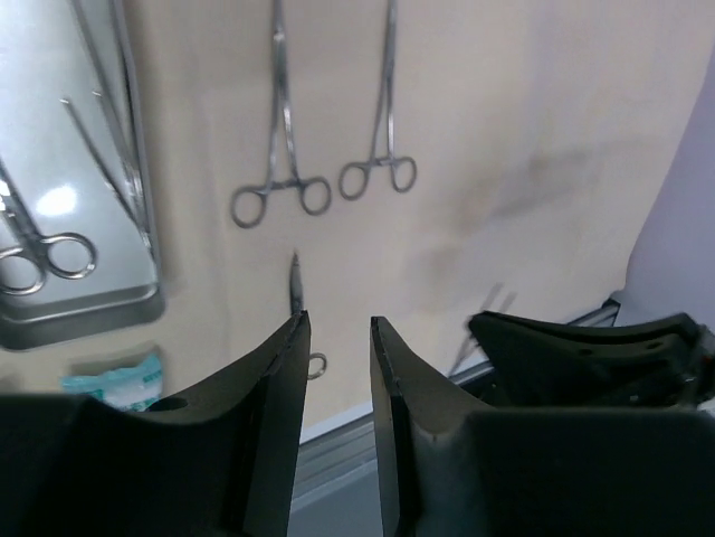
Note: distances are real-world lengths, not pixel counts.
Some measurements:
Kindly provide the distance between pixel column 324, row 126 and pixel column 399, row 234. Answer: That's roughly 4.7 in.
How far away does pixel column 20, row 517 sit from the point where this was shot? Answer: 1.1 in.
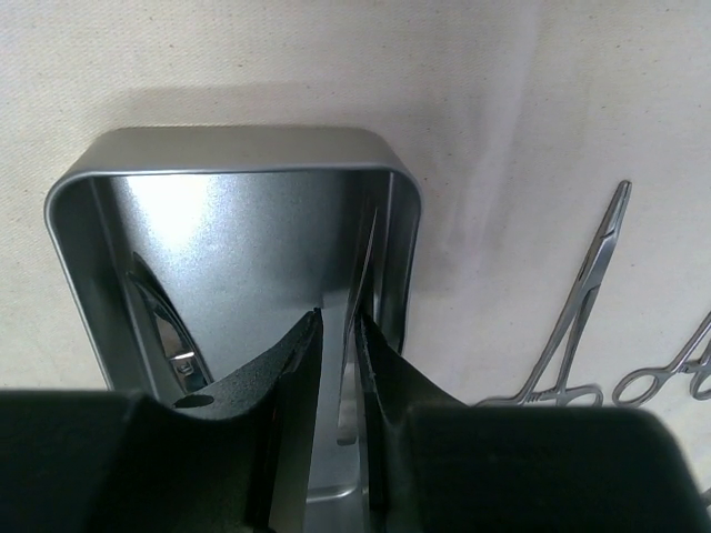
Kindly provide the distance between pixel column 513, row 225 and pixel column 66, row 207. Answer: That's roughly 5.3 in.
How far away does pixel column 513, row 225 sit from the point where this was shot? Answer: 6.0 in.
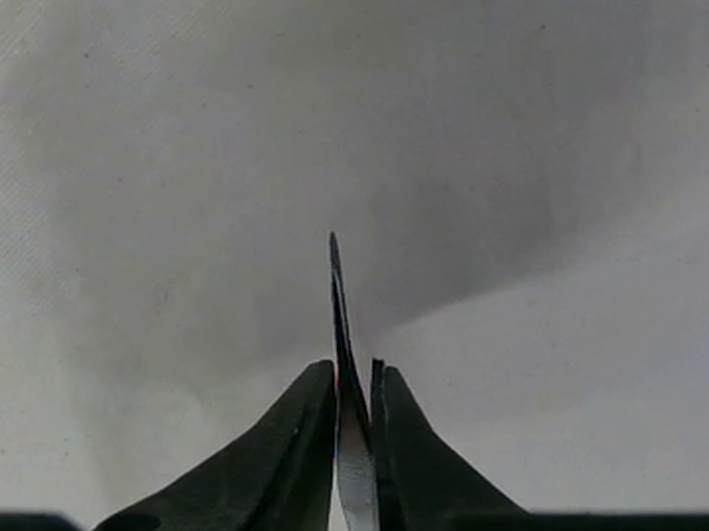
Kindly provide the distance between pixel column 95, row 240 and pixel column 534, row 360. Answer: That's roughly 3.9 in.
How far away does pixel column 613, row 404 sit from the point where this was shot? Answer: 7.6 in.
